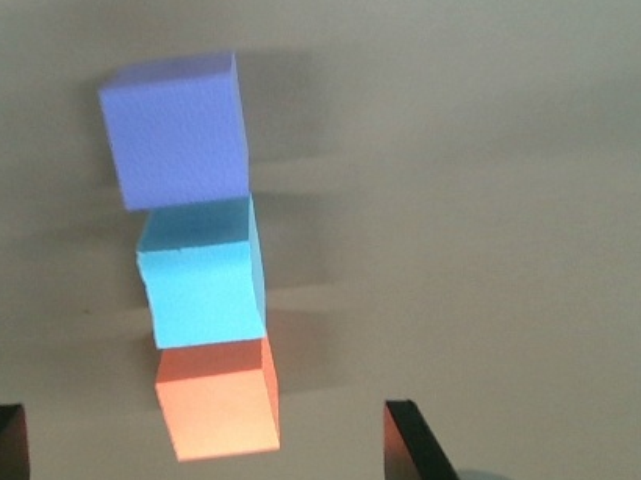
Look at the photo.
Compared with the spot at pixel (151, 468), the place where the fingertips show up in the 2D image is higher.
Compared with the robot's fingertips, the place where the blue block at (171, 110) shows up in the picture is higher.
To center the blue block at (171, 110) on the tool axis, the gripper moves 2cm to the left and 8cm up.
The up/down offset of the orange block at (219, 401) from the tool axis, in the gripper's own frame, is 8cm down.
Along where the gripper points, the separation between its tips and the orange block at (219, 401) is 18cm.
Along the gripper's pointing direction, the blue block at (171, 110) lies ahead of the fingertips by 13cm.
